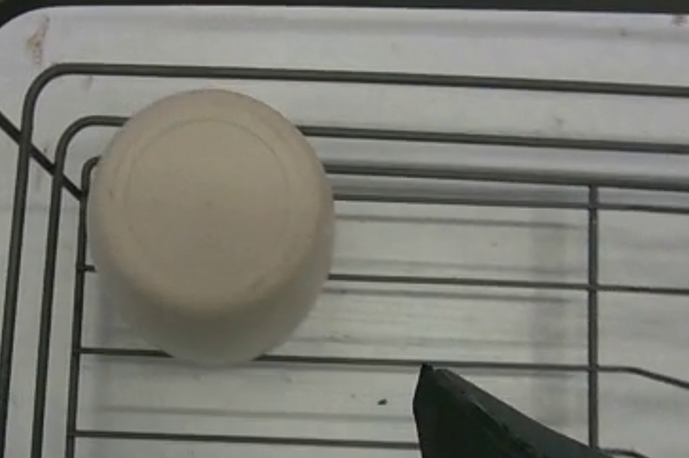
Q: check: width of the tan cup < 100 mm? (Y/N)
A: Y
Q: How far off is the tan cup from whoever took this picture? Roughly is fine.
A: 165 mm
